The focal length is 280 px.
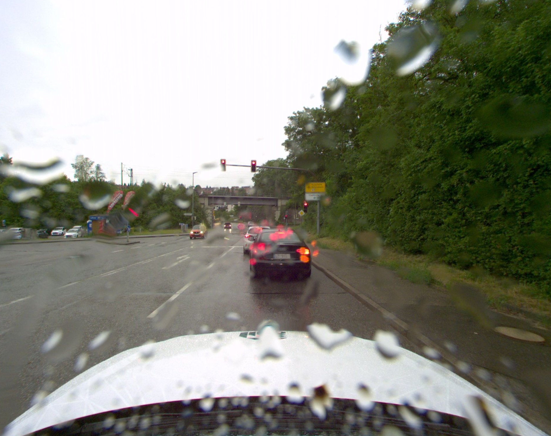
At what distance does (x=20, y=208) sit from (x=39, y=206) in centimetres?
335

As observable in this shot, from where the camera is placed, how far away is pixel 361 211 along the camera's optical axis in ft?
49.6

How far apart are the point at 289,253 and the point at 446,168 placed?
15.5 ft

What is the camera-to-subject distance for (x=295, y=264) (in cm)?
752

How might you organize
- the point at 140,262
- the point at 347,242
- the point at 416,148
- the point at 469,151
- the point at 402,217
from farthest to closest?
the point at 347,242, the point at 140,262, the point at 402,217, the point at 416,148, the point at 469,151

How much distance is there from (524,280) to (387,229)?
19.6ft

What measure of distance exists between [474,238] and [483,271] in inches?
34.1

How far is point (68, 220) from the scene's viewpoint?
53504 mm

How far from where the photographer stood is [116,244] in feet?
74.0

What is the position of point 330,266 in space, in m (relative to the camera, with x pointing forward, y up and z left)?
(9.35, -1.58, -1.74)

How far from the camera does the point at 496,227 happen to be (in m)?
6.53

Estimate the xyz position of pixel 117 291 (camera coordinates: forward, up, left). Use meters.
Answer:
(6.34, -1.68, 3.70)

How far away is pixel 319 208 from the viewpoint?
103 feet

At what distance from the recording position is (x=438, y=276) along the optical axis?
24.4 ft

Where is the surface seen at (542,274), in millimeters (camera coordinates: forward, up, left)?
(5424, -1015, -4815)

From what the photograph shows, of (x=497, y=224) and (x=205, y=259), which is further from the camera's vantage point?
(x=205, y=259)

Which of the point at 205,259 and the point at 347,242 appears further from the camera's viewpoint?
the point at 347,242

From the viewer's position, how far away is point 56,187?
177 ft

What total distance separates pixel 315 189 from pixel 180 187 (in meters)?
53.2

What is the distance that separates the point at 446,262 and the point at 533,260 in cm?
283

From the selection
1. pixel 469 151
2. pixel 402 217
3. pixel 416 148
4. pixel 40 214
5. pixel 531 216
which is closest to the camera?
pixel 531 216

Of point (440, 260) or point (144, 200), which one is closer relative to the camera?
point (440, 260)

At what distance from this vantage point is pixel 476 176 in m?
7.17
